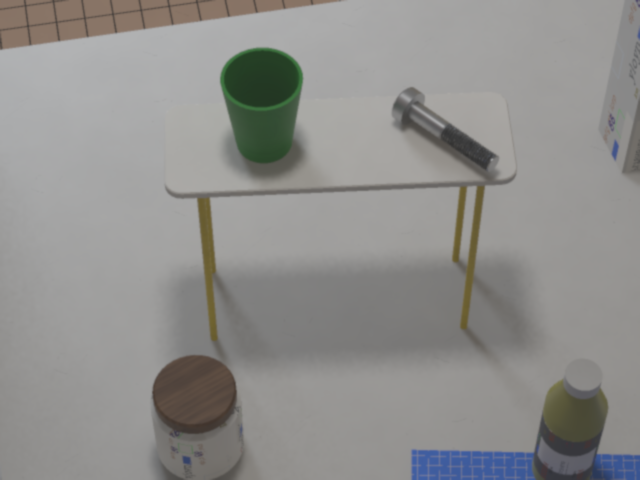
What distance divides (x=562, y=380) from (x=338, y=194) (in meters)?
0.367

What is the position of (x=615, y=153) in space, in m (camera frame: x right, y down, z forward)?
(0.291, -0.085, 1.702)

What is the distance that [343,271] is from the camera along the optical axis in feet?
5.356

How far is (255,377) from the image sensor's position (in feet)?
5.133

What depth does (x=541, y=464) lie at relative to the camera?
147.4 cm

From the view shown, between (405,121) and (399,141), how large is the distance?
0.018 meters

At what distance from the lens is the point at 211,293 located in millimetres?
1524

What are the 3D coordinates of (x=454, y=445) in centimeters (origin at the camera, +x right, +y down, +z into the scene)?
(11.9, 18.1, 152.4)

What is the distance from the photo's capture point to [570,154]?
1.714m

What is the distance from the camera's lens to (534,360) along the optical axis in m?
1.575

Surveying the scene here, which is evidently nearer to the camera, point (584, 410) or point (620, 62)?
point (584, 410)

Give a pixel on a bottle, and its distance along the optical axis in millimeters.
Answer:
(571, 424), 1402 millimeters

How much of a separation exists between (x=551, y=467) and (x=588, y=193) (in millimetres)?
333

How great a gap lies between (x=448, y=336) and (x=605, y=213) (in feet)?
0.694

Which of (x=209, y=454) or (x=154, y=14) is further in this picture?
(x=154, y=14)

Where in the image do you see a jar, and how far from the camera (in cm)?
(197, 417), 143.0 cm

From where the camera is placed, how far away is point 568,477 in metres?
1.468

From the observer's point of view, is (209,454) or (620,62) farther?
(620,62)

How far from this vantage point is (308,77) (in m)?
1.773
